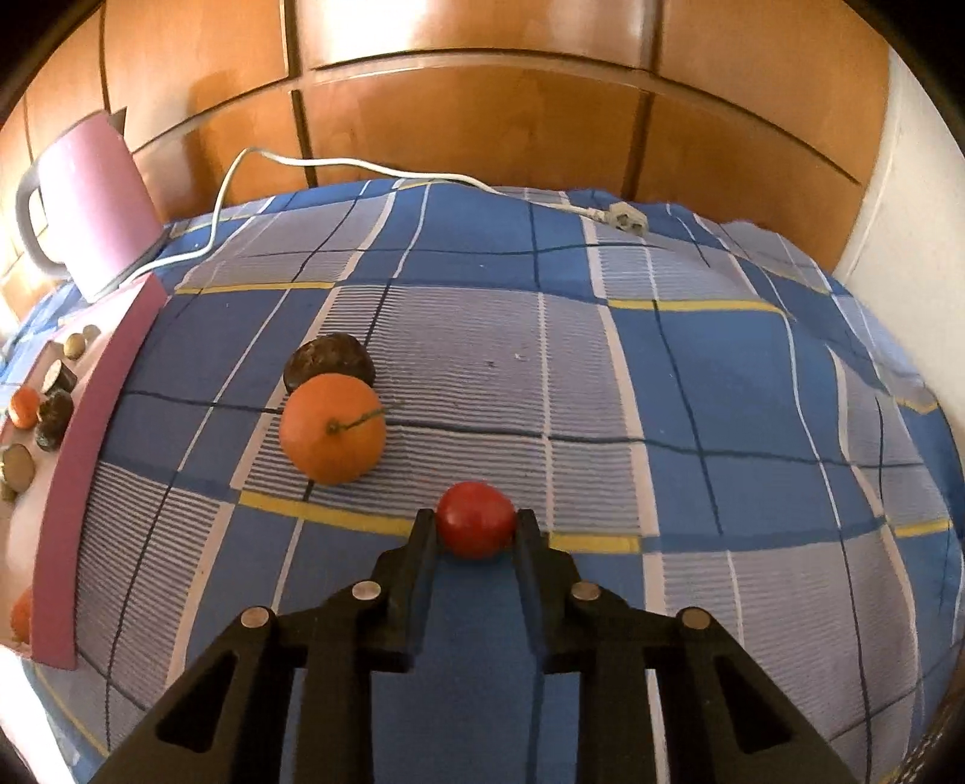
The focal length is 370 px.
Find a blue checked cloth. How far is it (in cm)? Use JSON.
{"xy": [708, 423], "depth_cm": 16.1}
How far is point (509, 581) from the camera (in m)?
0.12
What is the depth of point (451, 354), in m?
0.19
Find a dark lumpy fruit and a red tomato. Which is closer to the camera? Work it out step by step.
Dark lumpy fruit: at (336, 352), depth ≈ 15.6 cm
Red tomato: at (474, 515), depth ≈ 11.1 cm
Compare the depths: 11.1 < 15.6
Closer: red tomato
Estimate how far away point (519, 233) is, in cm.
24.7
